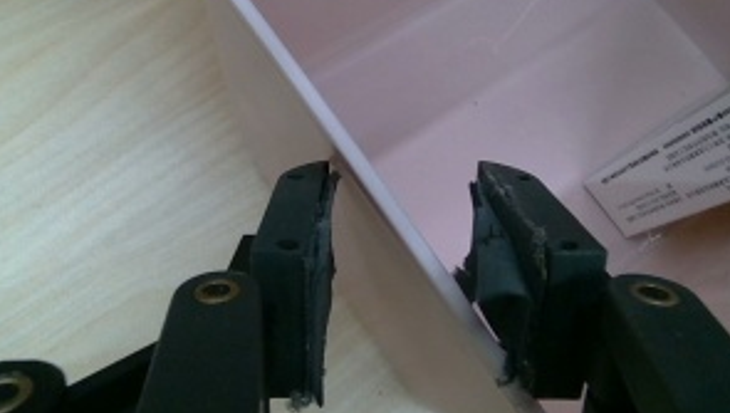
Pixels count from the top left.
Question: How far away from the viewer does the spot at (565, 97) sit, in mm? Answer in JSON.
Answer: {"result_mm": 242}

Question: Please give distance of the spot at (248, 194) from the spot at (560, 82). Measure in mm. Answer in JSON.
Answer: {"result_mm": 148}

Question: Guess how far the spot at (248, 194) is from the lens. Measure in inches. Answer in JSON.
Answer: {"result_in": 8.4}

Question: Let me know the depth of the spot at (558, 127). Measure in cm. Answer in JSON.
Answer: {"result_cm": 23.8}

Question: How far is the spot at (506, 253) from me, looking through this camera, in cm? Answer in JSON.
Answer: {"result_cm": 8.7}

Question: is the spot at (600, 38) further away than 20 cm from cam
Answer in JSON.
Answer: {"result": true}

